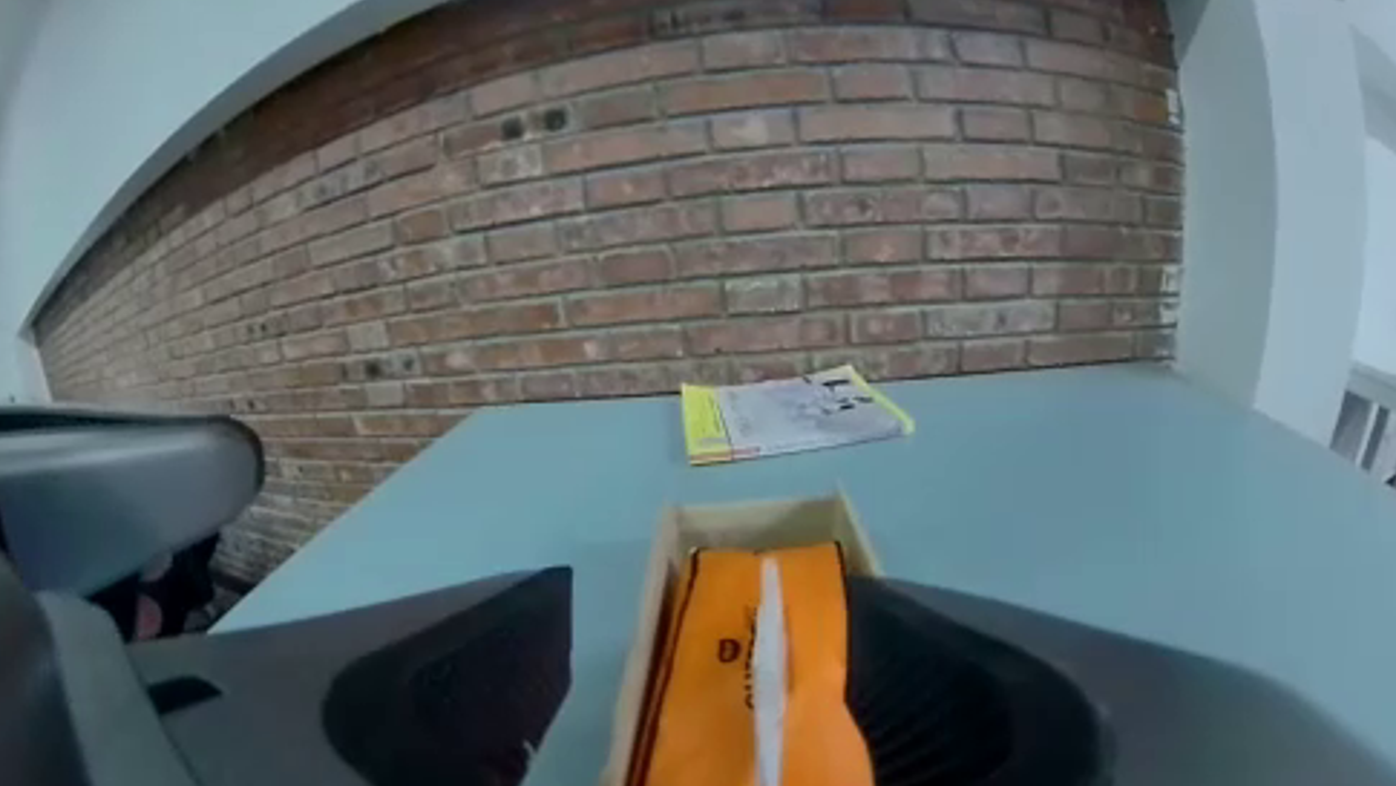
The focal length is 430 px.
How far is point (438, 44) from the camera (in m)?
0.537
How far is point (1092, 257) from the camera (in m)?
0.560
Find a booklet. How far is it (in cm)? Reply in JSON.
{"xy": [833, 407], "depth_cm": 53.5}
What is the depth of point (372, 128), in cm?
58.3
